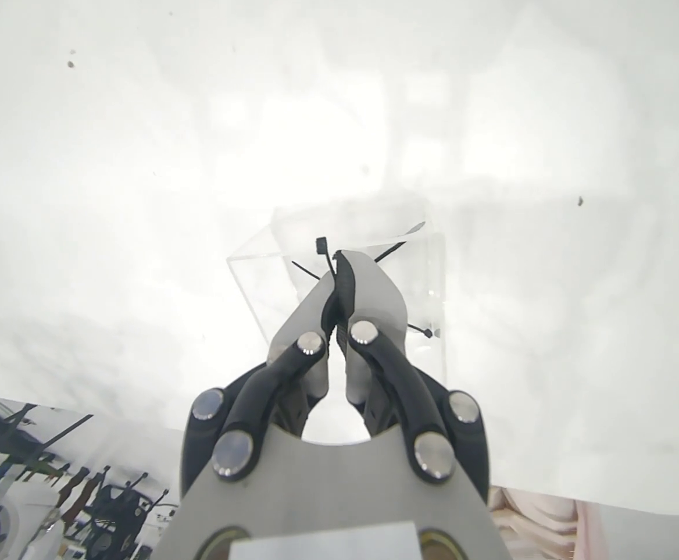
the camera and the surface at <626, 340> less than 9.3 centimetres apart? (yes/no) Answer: no
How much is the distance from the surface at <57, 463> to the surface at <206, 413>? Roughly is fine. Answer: Looks like 520 centimetres.
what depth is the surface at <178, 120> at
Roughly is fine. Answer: I'd say 12 centimetres.
